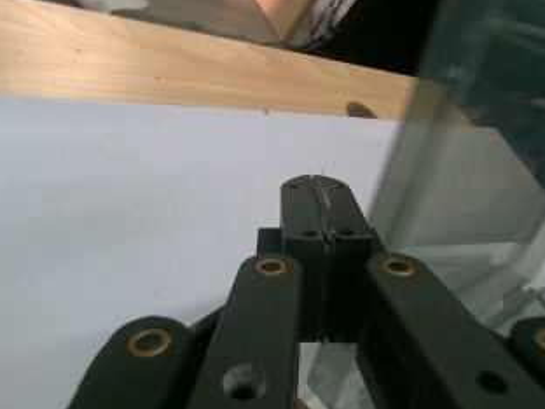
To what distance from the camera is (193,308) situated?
0.518 feet

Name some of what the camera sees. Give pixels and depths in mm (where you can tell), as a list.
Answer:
- lid (503, 140)
- bare wood strip (119, 65): 242 mm

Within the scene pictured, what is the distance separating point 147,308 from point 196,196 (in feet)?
0.204

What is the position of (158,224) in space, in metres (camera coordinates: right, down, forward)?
(-0.052, 0.009, 0.171)

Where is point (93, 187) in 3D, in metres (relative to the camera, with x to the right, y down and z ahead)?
(-0.078, -0.007, 0.164)

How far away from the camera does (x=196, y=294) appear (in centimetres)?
16.2

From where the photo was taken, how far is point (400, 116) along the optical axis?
42.4 centimetres

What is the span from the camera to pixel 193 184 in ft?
0.635

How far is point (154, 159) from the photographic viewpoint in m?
0.189

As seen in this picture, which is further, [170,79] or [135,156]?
[170,79]

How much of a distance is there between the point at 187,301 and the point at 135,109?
10.7 centimetres

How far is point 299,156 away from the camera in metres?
0.252

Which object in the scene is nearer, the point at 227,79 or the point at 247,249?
the point at 247,249

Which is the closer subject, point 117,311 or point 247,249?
point 117,311

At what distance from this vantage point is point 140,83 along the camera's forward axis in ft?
0.798

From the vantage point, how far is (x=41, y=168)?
0.514 ft

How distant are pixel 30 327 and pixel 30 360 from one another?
0.011m

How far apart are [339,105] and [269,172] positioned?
0.559 ft
